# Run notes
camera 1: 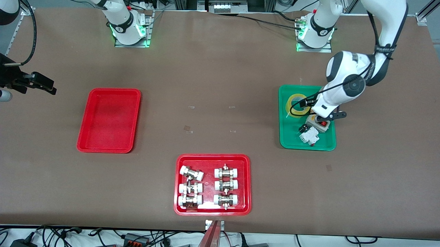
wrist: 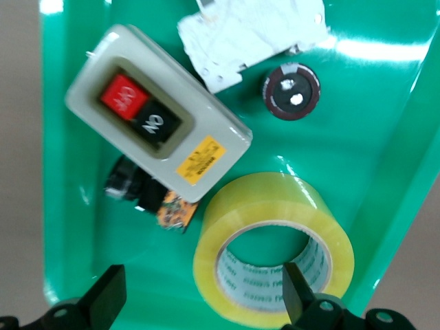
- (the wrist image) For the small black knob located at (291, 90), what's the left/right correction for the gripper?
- 0.047 m to the right.
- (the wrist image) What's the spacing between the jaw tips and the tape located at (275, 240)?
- 0.085 m.
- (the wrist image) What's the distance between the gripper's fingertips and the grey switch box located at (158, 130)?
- 0.088 m.
